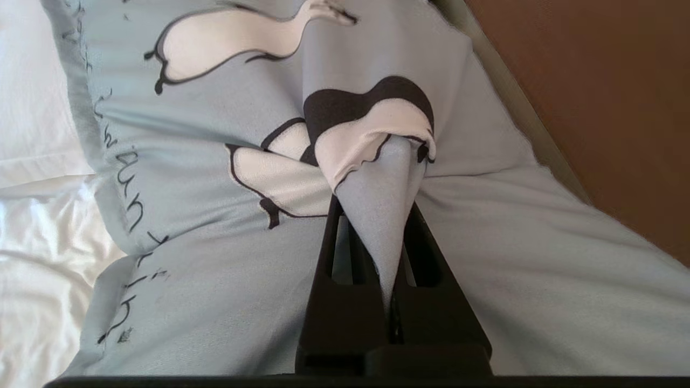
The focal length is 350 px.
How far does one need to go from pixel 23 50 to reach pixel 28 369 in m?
0.475

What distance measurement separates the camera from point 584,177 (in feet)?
1.762

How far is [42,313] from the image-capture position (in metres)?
0.514

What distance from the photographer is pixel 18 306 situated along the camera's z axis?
1.699ft

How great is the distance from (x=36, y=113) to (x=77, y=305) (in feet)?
0.998

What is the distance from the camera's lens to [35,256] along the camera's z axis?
55.5 cm

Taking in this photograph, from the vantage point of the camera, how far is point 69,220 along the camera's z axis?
588mm

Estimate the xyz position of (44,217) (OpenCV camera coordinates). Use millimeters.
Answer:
(-511, 42, 587)

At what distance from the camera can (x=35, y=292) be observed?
20.80 inches

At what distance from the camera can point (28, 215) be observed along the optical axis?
58.7 centimetres

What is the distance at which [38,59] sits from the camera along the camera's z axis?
0.543 m

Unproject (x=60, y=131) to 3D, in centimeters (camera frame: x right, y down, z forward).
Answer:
(-45.5, -9.9, 55.3)

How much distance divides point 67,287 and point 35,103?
0.953ft

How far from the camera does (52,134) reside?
55.2cm

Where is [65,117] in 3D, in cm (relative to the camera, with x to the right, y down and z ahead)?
(-44.5, -11.9, 55.1)
